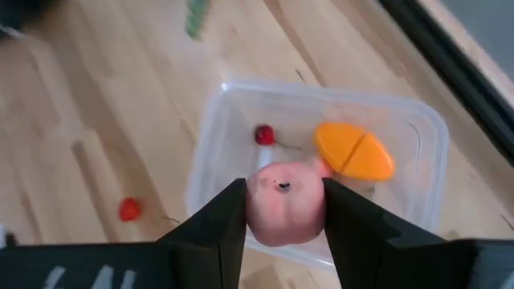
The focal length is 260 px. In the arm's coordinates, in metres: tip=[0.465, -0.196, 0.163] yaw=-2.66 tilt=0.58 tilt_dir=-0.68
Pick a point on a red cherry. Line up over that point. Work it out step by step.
Red cherry: pixel (263, 132)
Going straight down, the gripper lands at: (287, 189)
Error right in the picture ≈ -0.049 m
Error up in the picture ≈ 0.058 m
Picture right, in the arm's axes = (cos(yaw), sin(yaw)) = (cos(-2.66), sin(-2.66)) = (-0.886, -0.463)
Picture up, in the arm's axes = (-sin(yaw), cos(yaw)) = (0.463, -0.886)
Move = error right * picture right + error up * picture up = -0.049 * (-0.886, -0.463) + 0.058 * (0.463, -0.886) = (0.070, -0.029) m
Goal = tip + move = (0.465, -0.196) + (0.070, -0.029) = (0.535, -0.225) m
Length of the move = sqrt(0.070^2 + (-0.029)^2) = 0.076 m
Lined up to begin with (within 0.02 m)? 0.076 >= 0.02, so no
